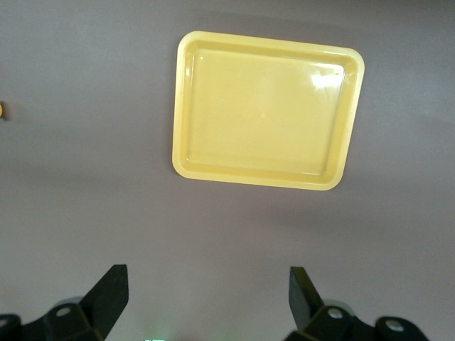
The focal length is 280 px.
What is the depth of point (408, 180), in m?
0.57
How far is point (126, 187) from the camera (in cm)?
57.0
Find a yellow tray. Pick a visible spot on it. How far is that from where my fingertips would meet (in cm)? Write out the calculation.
Where the fingertips would meet: pixel (211, 271), depth ≈ 16.4 cm
Yellow tray: pixel (266, 106), depth ≈ 53.0 cm
Ahead = object depth − fingertip depth = 53.0 − 16.4 = 36.6 cm
Right of the fingertips ≈ 8.2 cm
Down from the fingertips ≈ -18.4 cm
Total distance = √(ahead² + right² + down²) = √(36.6² + 8.2² + (-18.4)²) = 41.8 cm
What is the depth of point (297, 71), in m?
0.51
